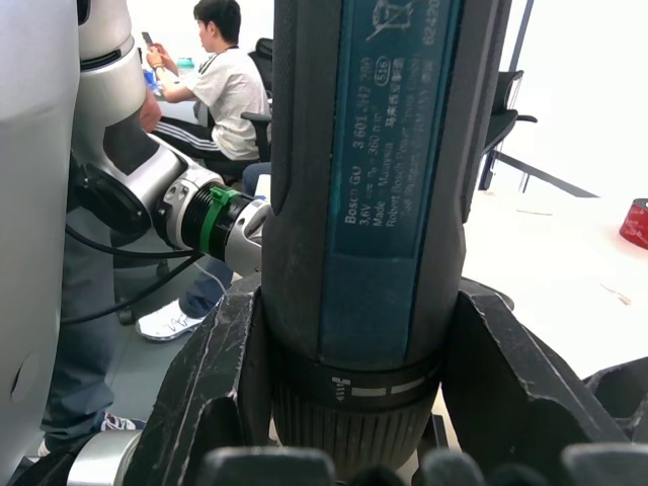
how far past the point at column 258, row 279 is the point at column 91, row 178, depth-wise
No need to be exact. Answer: About 198 millimeters
Identify the one closer to the camera: the point at column 411, row 119 or the point at column 593, row 325. Answer: The point at column 411, row 119
Checking: how far is the point at column 273, row 271 from my camera right now? No need to be exact. Answer: About 70 millimeters
Which is farther out, the point at column 633, row 292 or the point at column 305, row 410? Answer: The point at column 633, row 292
Based on this photo, what's the distance between the point at column 273, row 271 and the point at column 633, row 292? No need to be exact. Answer: About 505 millimeters
